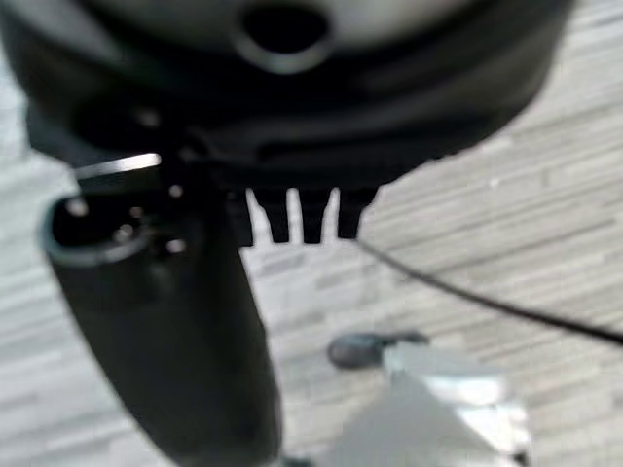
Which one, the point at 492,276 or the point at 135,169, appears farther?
the point at 492,276

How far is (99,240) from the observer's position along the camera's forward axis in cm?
6.1

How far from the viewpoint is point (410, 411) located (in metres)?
0.155

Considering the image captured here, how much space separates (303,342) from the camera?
1.910 ft

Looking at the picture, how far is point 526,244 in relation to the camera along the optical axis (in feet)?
1.964

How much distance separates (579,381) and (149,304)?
0.763m

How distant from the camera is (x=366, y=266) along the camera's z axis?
59.1 cm

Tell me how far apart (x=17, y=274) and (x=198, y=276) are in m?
0.865

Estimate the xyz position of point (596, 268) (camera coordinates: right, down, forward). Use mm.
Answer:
(577, 48, 583)

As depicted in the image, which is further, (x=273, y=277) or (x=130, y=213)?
(x=273, y=277)

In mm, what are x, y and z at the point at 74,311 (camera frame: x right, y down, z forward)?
(-49, 14, 61)

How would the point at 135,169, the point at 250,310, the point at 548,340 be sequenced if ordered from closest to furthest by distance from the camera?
the point at 135,169 → the point at 250,310 → the point at 548,340

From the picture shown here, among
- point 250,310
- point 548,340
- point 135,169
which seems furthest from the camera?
point 548,340

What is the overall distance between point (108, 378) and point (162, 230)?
0.042 meters

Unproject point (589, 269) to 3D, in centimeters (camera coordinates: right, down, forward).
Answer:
(56.4, 5.0, 58.4)

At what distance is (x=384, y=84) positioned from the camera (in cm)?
4.7

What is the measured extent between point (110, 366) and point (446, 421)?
14.8 cm

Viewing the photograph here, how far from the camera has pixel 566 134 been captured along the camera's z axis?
623 millimetres

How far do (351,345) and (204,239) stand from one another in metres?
0.556

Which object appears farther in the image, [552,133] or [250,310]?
[552,133]

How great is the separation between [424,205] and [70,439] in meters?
0.874

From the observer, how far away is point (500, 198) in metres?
0.614

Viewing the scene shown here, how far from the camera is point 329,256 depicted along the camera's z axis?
23.65 inches
